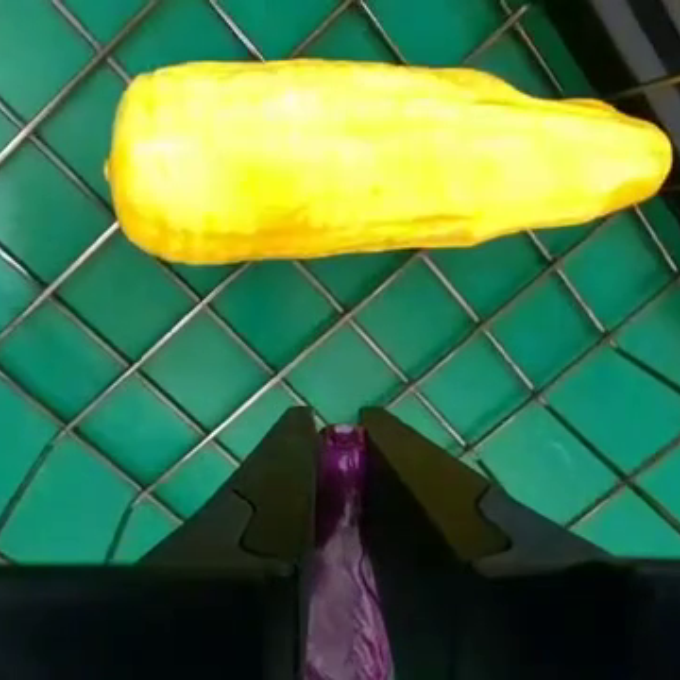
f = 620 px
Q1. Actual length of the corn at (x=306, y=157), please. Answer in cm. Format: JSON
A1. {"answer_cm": 12.2}

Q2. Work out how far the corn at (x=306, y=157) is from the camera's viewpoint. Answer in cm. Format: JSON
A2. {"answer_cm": 11.6}

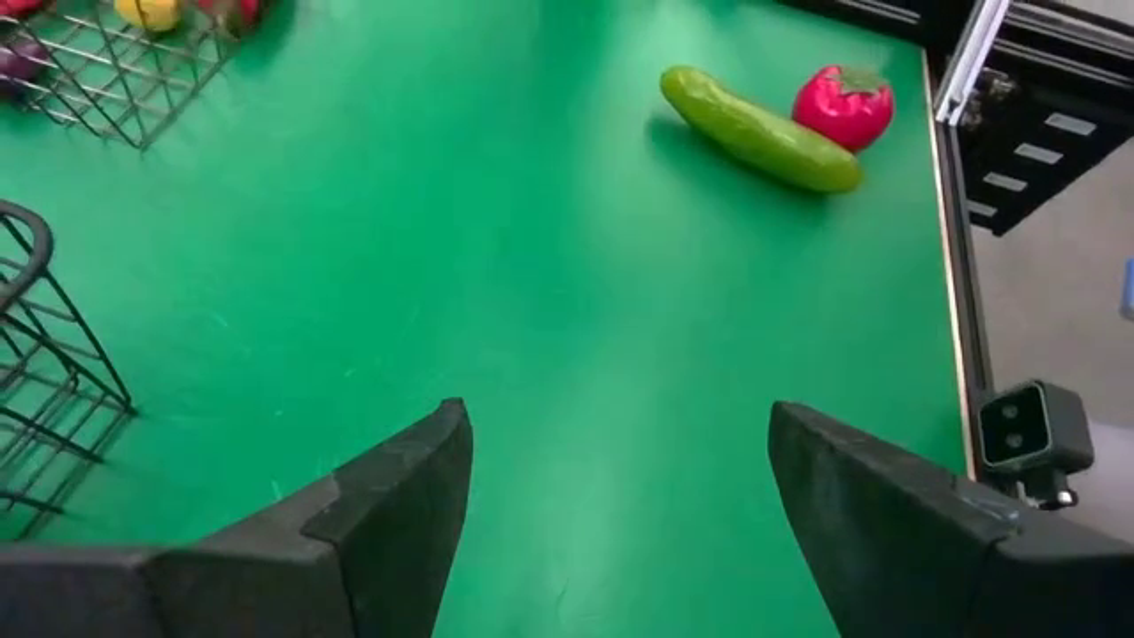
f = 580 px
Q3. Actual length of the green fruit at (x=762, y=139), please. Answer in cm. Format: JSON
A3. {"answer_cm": 15.7}

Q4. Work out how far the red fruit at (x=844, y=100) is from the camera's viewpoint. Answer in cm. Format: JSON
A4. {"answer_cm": 40.2}

